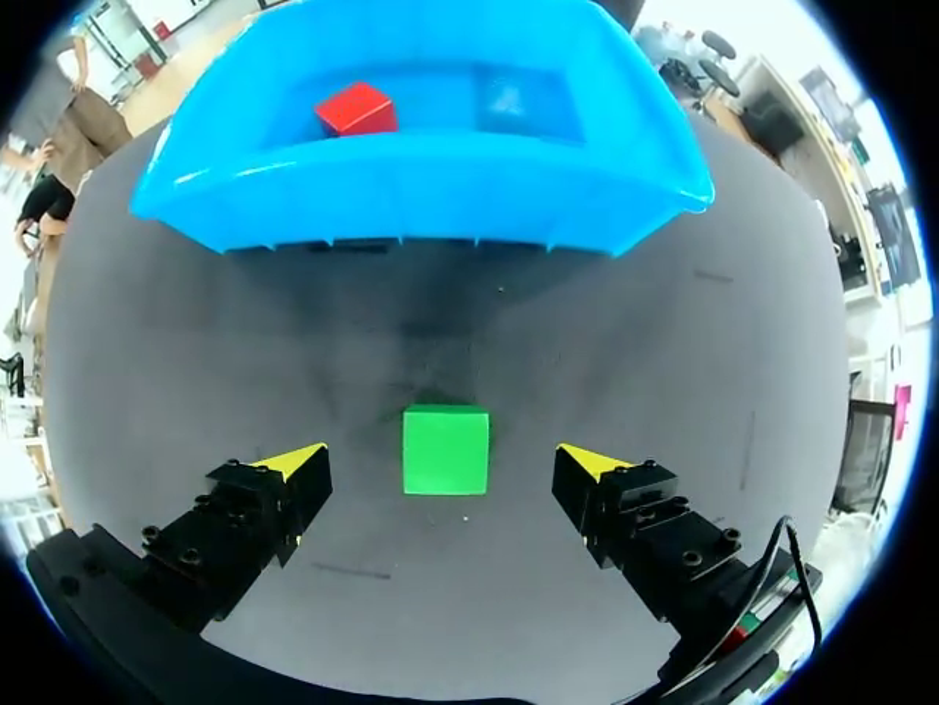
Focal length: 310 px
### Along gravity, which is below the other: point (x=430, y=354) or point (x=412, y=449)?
Point (x=430, y=354) is lower.

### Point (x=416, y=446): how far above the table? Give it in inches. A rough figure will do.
Its height is 1 inch.

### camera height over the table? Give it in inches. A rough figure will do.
It's 5 inches up.

